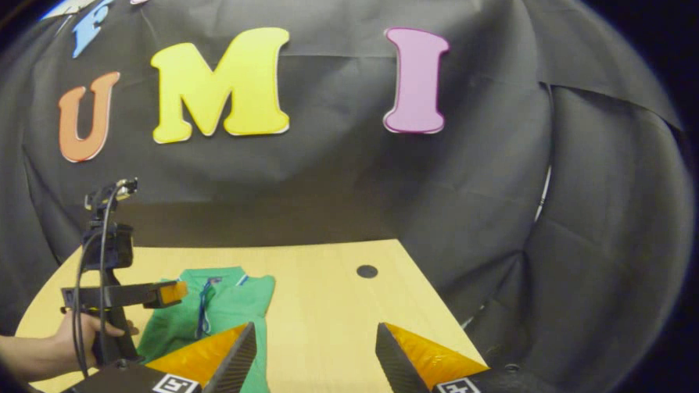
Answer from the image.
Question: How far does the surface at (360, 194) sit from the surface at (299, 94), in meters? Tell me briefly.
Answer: I'd say 0.320 m.

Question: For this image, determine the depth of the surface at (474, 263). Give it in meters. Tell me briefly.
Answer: It's about 0.687 m away.

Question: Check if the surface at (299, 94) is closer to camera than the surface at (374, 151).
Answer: yes

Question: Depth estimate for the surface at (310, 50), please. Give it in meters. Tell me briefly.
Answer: Looks like 0.472 m.

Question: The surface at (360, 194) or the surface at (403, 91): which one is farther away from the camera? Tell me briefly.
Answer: The surface at (360, 194) is further.

